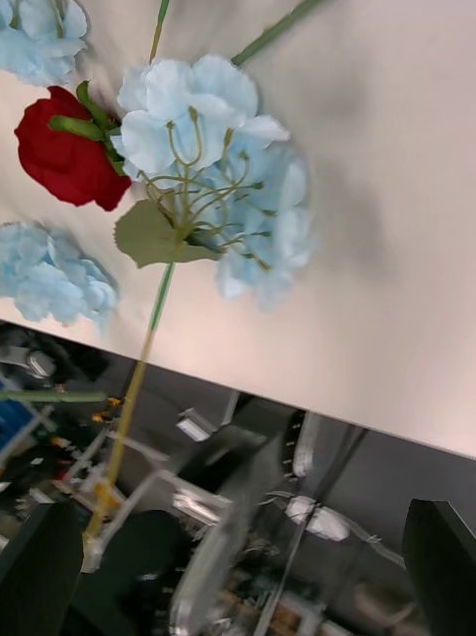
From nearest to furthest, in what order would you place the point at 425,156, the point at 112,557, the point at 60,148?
the point at 425,156 → the point at 60,148 → the point at 112,557

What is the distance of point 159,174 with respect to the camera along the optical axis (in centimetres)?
24.9

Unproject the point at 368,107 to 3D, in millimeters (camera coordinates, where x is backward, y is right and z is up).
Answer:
(-214, 71, 115)

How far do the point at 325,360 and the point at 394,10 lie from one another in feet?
0.890

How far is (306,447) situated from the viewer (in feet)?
2.335

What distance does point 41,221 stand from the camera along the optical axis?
46.7cm

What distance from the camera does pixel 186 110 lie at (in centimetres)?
21.4

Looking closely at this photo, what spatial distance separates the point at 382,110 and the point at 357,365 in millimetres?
219

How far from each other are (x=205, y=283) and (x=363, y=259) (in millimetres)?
165

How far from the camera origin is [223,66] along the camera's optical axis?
209 mm

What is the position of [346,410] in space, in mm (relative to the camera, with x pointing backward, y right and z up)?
(-421, 116, -98)

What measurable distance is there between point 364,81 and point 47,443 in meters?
5.097

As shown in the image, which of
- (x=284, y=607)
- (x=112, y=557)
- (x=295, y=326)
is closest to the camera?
(x=295, y=326)

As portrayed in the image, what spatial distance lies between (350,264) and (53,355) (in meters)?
2.789

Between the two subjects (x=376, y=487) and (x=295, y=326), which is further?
(x=376, y=487)

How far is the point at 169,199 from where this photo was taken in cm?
26.5

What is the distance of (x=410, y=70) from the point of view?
19.4cm

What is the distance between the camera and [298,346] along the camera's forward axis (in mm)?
387

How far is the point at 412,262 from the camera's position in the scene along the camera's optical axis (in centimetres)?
26.5

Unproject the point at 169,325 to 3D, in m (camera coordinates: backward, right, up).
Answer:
(-0.484, -0.084, -0.009)

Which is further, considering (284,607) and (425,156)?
(284,607)

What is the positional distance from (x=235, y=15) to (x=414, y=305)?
0.217 metres

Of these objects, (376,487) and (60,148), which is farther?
(376,487)
